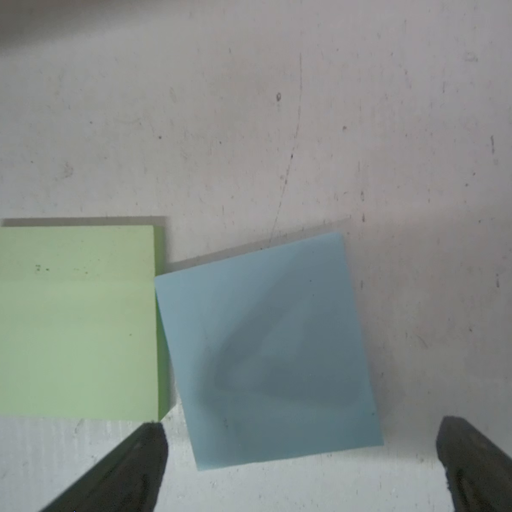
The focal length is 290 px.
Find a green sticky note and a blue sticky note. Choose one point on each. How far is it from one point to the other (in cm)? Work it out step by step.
Green sticky note: pixel (78, 353), depth ≈ 12.4 cm
Blue sticky note: pixel (260, 321), depth ≈ 11.1 cm
Gap in the image plane ≈ 8.1 cm
Depth gap = 12.4 - 11.1 = 1.3 cm
Distance = √(gap in the image plane² + depth gap²) = √(8.1² + 1.3²) = 8.2 cm
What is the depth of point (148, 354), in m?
0.12
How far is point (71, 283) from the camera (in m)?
0.12
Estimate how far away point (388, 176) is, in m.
0.11
